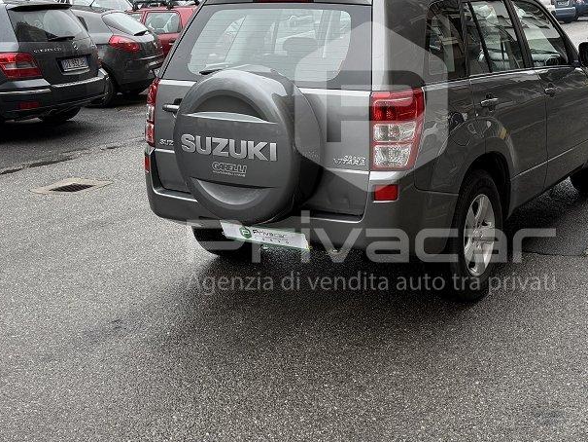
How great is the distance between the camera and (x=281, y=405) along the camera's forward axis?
3.54 meters

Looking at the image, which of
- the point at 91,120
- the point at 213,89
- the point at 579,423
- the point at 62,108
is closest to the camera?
the point at 579,423

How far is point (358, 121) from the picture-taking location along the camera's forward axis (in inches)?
148

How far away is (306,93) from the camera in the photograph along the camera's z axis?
3.88m

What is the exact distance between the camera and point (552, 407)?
3.36 meters

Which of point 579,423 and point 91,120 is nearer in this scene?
point 579,423

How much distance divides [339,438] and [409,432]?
284mm

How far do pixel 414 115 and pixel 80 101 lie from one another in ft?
23.8

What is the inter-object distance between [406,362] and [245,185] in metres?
1.16

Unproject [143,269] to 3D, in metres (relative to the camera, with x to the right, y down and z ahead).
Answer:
(-0.96, 0.30, 5.32)

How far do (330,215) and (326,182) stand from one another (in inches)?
6.5

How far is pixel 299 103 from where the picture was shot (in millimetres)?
3800

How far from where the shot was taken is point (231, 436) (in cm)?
333

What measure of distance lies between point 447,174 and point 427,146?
237 millimetres

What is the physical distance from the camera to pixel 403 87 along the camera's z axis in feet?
12.3

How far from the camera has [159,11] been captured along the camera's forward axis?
53.4ft

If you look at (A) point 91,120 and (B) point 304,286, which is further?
(A) point 91,120

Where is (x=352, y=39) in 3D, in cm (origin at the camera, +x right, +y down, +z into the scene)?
(29, -89, 385)

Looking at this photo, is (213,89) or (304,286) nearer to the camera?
(213,89)

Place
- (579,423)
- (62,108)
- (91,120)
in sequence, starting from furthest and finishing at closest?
1. (91,120)
2. (62,108)
3. (579,423)

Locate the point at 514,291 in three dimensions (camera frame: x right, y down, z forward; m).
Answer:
(1.29, 0.41, 4.62)

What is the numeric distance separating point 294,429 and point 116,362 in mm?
1111

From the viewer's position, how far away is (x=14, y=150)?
9750 millimetres
